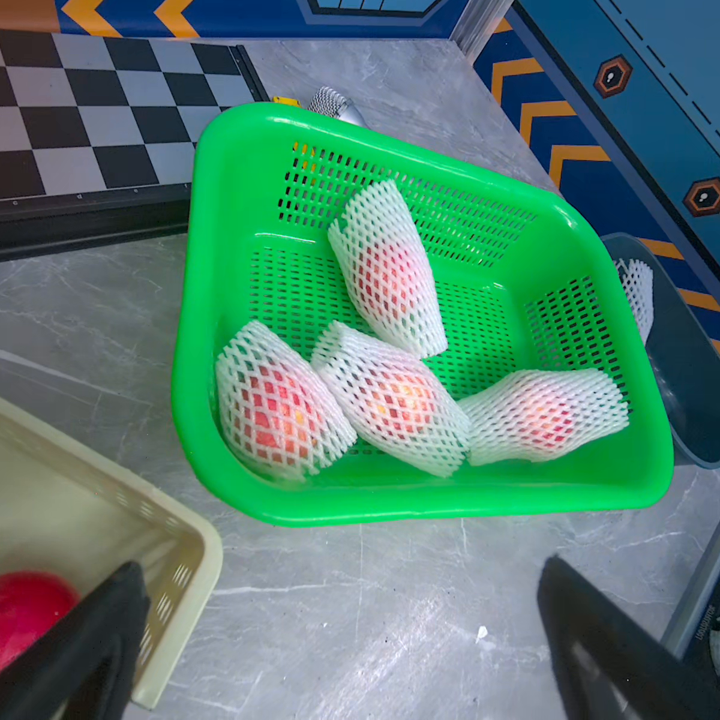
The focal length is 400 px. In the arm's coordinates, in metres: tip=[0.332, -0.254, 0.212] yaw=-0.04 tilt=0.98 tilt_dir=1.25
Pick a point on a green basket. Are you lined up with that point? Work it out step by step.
Green basket: pixel (405, 501)
Spot straight below the gripper: (228, 572)
Gap right in the image ≈ 0.074 m
Gap up in the image ≈ 0.032 m
Image right, in the arm's axes = (cos(yaw), sin(yaw)) = (cos(-0.04), sin(-0.04)) = (0.999, -0.040)
Image up, in the arm's axes = (-sin(yaw), cos(yaw)) = (0.040, 0.999)
Move = gap right × image right + gap up × image up = 0.074 × (0.999, -0.040) + 0.032 × (0.040, 0.999) = (0.075, 0.029) m
New position = tip + move = (0.332, -0.254) + (0.075, 0.029) = (0.407, -0.225) m
Distance to move = √(0.075² + 0.029²) = 0.080 m
Lined up (within 0.02 m)? 0.080 ≥ 0.02, so no
